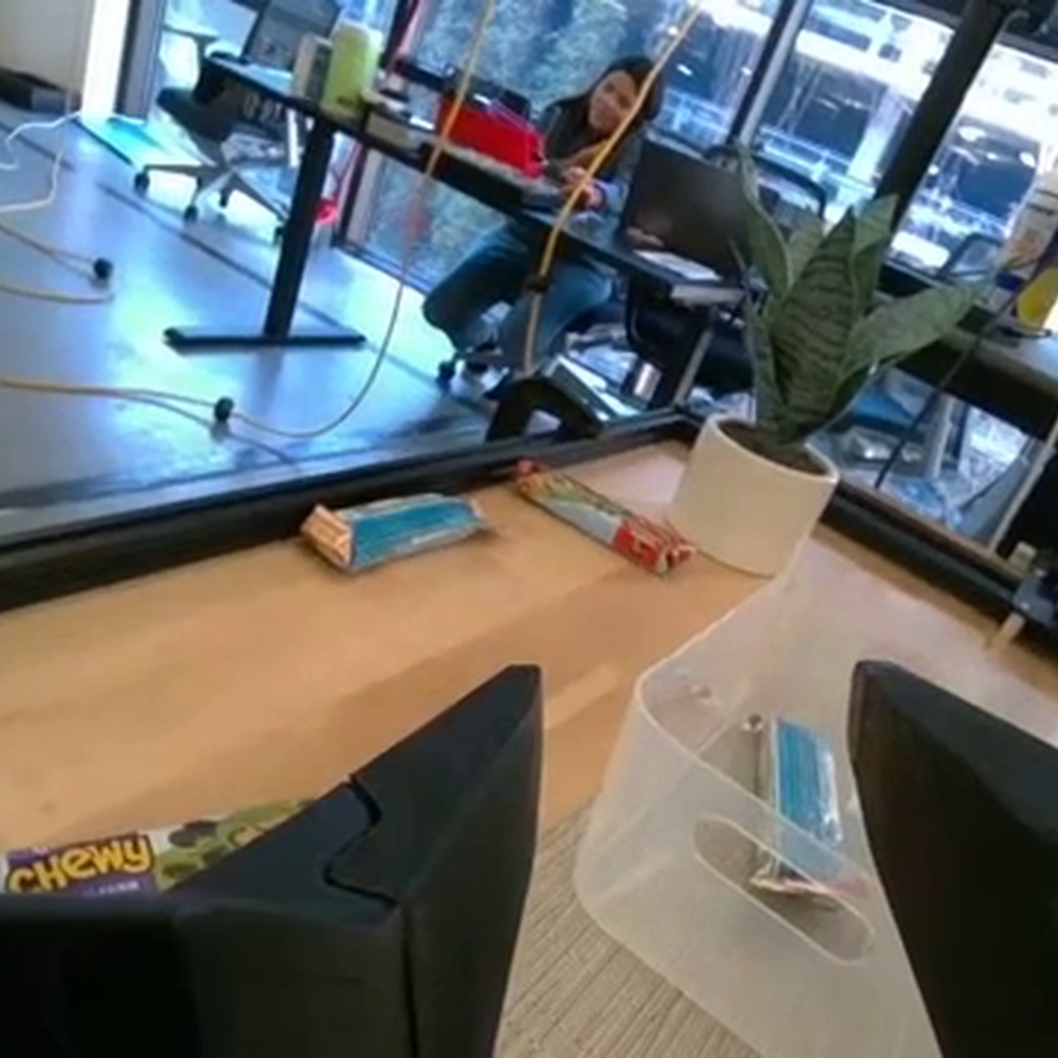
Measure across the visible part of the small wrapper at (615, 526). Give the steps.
Real span ≈ 11.5 cm
Opposite edges: (517, 476), (679, 560)
Span in the image = √((679 - 517)² + (560 - 476)²) = 182 px
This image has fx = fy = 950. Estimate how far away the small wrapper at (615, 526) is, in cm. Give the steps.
Distance = focal length × real span / span in the image = 950 × 11.5 / 182 = 60.0 cm
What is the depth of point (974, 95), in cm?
106.5
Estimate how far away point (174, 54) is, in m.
4.433
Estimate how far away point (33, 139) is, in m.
4.176
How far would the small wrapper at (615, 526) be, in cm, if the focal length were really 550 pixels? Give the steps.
Distance = focal length × real span / span in the image = 550 × 11.5 / 182 = 34.8 cm
